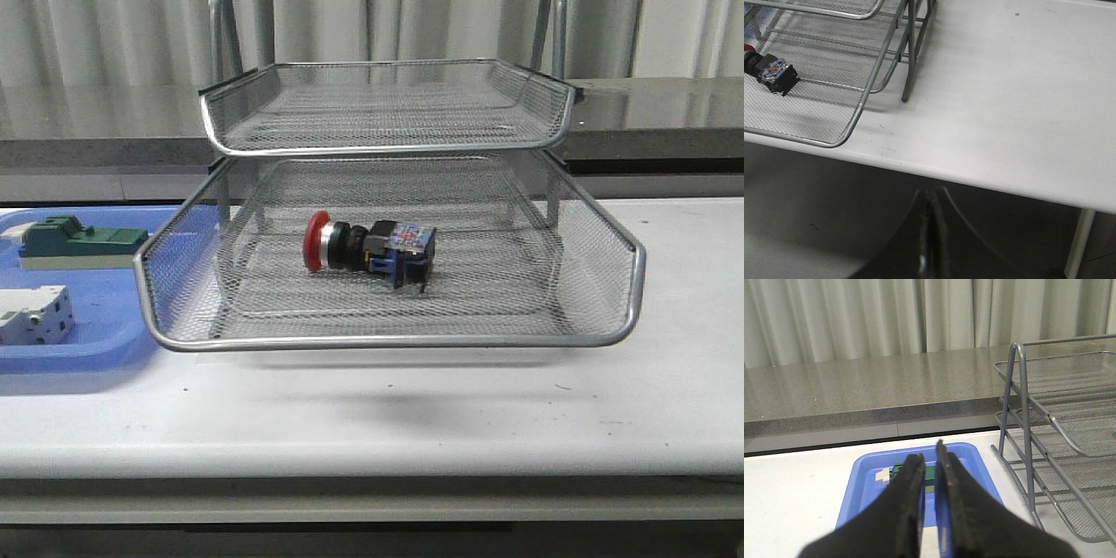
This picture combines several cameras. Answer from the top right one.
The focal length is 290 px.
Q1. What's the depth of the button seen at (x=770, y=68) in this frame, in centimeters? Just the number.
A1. 34.3

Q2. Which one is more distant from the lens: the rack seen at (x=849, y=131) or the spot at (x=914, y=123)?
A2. spot at (x=914, y=123)

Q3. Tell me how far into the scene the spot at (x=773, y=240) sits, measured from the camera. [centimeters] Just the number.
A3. 106.6

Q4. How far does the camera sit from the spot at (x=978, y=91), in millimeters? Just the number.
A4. 491

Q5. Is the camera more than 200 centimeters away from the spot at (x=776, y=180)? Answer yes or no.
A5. no

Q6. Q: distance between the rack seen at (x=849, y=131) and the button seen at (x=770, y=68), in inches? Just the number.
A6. 4.8

